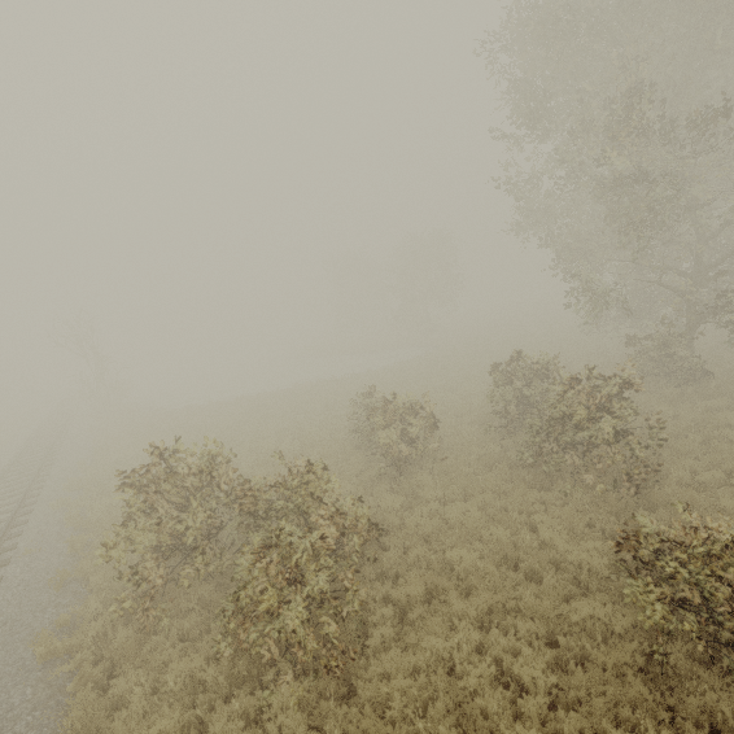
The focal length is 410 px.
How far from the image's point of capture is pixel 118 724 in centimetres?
573

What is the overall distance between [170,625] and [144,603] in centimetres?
129

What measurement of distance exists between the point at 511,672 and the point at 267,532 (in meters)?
4.64

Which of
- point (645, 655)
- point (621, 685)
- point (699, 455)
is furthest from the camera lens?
point (699, 455)

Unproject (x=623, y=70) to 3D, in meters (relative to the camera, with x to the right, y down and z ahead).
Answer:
(8.14, -9.41, 14.00)

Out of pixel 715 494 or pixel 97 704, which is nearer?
pixel 97 704

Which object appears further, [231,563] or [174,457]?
[174,457]

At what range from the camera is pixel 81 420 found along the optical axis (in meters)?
31.3

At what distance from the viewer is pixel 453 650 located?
6439 mm

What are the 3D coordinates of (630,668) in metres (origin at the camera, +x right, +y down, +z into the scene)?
(3.72, 4.29, 5.89)

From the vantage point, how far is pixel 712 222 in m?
21.7

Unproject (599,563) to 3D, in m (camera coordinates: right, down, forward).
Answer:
(4.29, 3.67, 7.75)

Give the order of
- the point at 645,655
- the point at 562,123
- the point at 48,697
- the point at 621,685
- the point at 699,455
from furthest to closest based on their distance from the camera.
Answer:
the point at 562,123 → the point at 699,455 → the point at 48,697 → the point at 645,655 → the point at 621,685

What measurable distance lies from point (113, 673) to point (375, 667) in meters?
4.49

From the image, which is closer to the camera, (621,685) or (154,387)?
(621,685)

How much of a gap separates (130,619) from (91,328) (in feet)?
107

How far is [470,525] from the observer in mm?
9205

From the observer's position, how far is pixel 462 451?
541 inches

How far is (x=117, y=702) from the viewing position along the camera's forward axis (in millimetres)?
6574

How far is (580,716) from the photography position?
16.8ft

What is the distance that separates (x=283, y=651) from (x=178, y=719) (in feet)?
5.62
